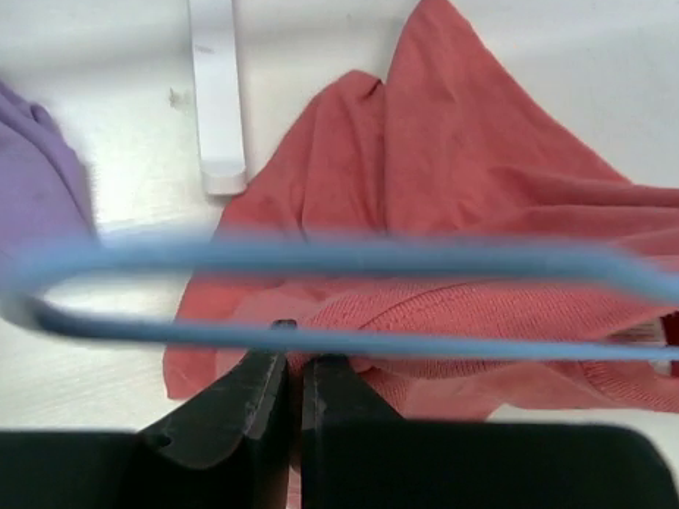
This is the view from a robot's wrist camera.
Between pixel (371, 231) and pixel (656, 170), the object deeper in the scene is pixel (656, 170).
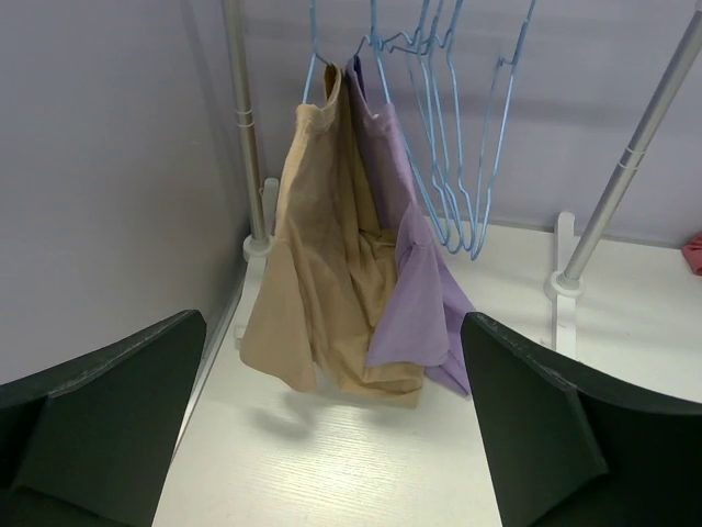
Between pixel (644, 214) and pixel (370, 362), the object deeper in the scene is pixel (644, 214).
